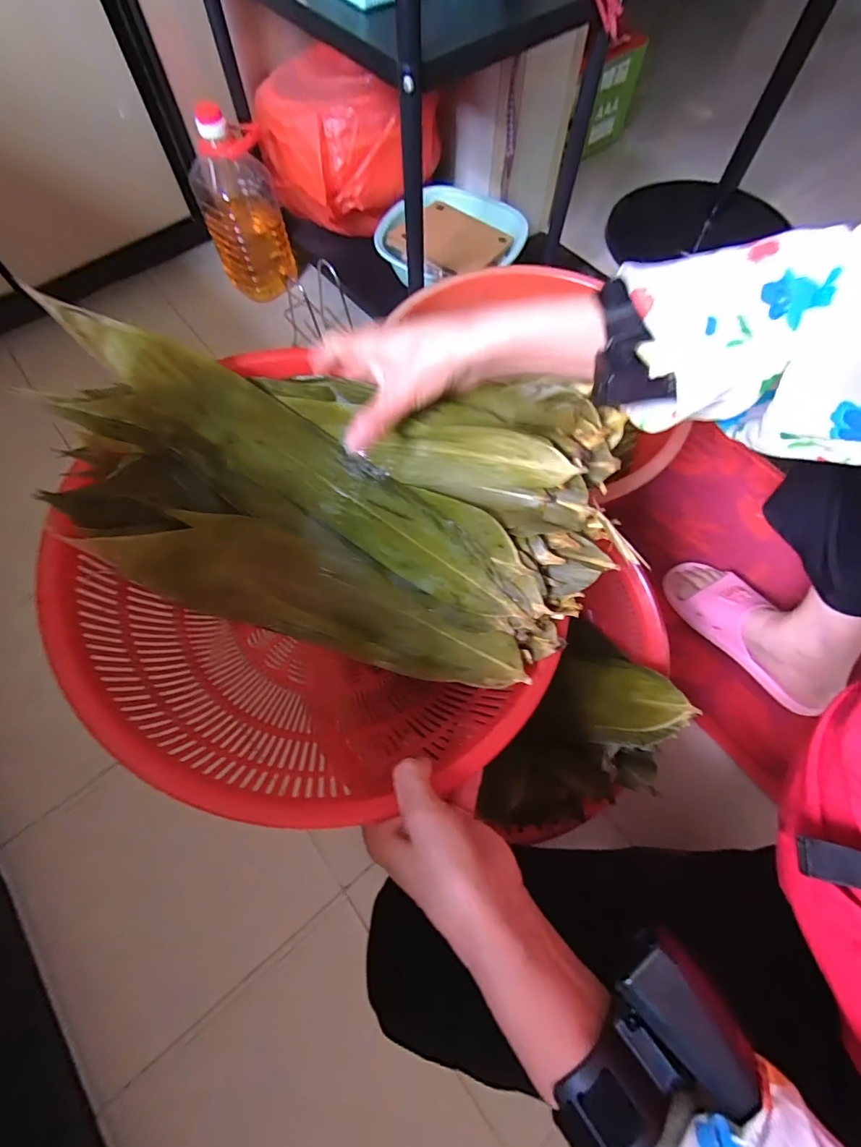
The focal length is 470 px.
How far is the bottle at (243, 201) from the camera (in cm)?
85.4
